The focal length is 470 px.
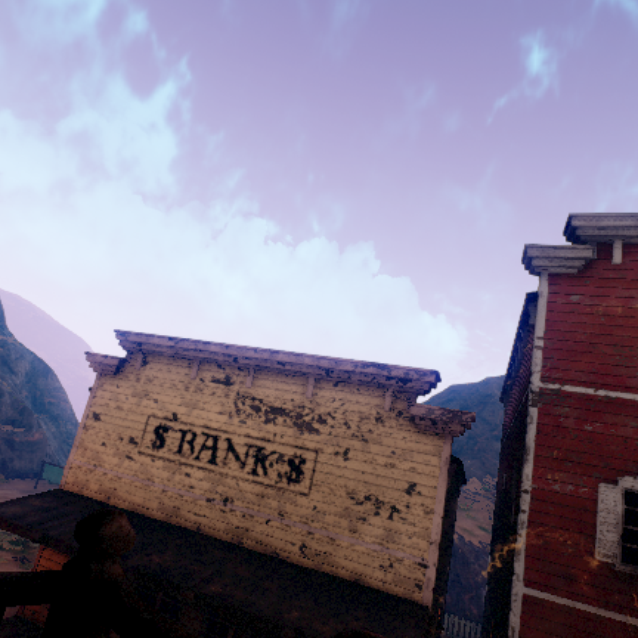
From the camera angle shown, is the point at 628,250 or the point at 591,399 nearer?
the point at 591,399

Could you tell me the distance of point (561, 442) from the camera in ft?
32.1

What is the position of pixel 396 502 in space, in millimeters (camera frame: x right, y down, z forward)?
(1625, 3962, 10109)

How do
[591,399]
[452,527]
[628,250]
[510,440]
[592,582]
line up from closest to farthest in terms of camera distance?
1. [592,582]
2. [591,399]
3. [628,250]
4. [510,440]
5. [452,527]

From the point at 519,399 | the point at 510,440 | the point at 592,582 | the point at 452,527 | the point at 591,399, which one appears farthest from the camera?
the point at 452,527

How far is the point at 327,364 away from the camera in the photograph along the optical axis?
11344 mm

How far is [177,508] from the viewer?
11.4 m

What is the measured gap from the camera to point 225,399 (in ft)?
39.8

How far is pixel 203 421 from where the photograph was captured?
12.1 meters

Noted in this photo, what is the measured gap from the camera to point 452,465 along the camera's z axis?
10.5m

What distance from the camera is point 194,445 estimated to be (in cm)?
1192

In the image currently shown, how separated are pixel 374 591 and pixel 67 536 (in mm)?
6595

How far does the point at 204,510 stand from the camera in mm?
11209

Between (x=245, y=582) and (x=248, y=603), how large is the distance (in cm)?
73

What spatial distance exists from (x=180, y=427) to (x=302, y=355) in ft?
12.7

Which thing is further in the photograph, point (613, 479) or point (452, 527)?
point (452, 527)

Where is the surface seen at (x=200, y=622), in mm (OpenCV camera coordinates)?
(-2723, 6925, 10304)

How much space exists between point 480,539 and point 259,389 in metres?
26.2

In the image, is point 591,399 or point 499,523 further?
point 499,523

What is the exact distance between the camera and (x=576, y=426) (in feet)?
32.2

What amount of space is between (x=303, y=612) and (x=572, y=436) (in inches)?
246

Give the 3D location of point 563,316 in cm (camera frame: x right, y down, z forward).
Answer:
(524, -1, 1067)

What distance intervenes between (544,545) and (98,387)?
11841 millimetres
